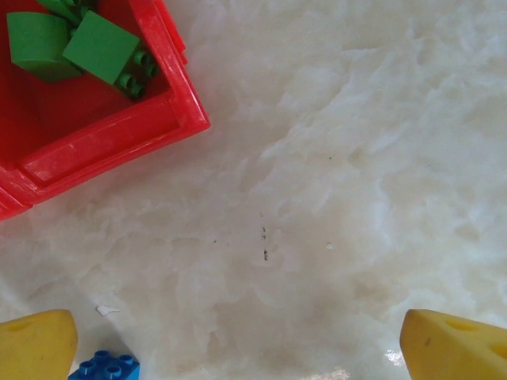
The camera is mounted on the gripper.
<question>What's the along-axis gap between the gripper tips and the green brick at <39, 35> (mm)? No need to be exact. Tell me briefly.</question>
<answer>158 millimeters.</answer>
<question>the depth at the small blue brick at <103, 378> (mm)? No need to be exact. Tell me briefly.</question>
<answer>Close to 191 millimeters.</answer>
<question>left or right of the jaws: the green brick at <39, 35>
Tell me briefly.</question>
<answer>Confirmed: left.</answer>
